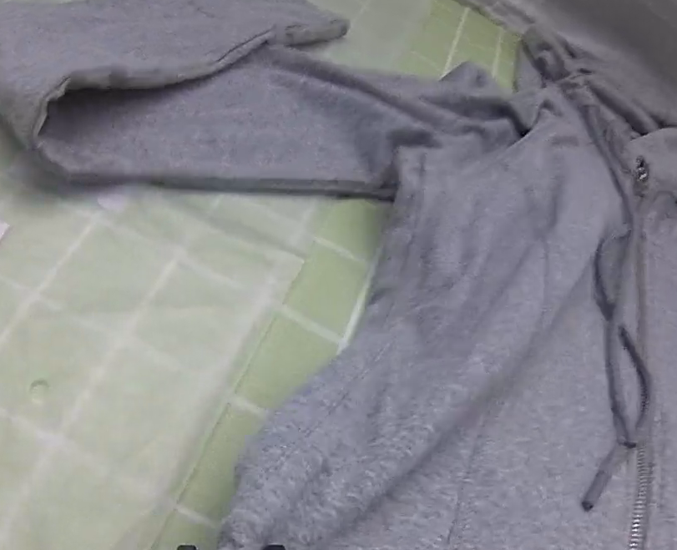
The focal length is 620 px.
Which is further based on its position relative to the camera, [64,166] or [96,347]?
[64,166]

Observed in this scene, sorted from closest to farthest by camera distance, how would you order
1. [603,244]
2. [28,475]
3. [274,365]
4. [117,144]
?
1. [28,475]
2. [274,365]
3. [117,144]
4. [603,244]

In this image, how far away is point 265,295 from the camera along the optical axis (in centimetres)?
26.4

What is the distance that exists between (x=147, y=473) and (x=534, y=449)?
14.9 centimetres

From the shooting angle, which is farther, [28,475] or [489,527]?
[489,527]

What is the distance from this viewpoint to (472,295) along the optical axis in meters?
0.264

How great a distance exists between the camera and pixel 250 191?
0.980ft

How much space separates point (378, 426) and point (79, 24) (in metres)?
0.284

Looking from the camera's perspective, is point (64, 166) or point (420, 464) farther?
point (64, 166)

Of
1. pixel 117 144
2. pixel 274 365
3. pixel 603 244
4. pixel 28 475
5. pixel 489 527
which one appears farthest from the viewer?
pixel 603 244

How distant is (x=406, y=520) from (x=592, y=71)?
55.7cm

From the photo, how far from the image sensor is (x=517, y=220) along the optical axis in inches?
12.67

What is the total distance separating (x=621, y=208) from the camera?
0.403 metres

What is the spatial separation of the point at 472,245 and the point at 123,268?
158mm

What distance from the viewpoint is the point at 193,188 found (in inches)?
11.25

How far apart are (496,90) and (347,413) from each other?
0.278 meters

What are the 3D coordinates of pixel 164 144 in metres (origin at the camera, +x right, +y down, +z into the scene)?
(-0.081, -0.065, 0.290)

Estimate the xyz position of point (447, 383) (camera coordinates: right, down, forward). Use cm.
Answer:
(3.9, 3.7, 21.5)

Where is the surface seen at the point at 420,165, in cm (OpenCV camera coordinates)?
(4.2, -5.6, 31.1)

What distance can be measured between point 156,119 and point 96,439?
17.2 cm

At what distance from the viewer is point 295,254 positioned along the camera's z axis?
285 millimetres

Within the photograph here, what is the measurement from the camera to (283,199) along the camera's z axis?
304 millimetres

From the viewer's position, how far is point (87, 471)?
19.0cm
